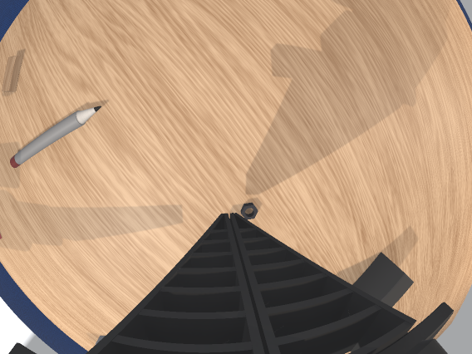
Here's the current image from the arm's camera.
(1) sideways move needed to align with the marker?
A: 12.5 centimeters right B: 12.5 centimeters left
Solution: B
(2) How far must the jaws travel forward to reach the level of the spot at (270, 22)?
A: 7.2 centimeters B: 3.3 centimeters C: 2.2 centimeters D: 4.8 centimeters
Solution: C
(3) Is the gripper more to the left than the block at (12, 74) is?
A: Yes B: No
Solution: B
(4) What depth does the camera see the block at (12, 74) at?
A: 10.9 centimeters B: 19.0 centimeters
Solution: A
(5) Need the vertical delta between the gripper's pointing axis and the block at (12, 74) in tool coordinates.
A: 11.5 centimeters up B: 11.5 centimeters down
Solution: A
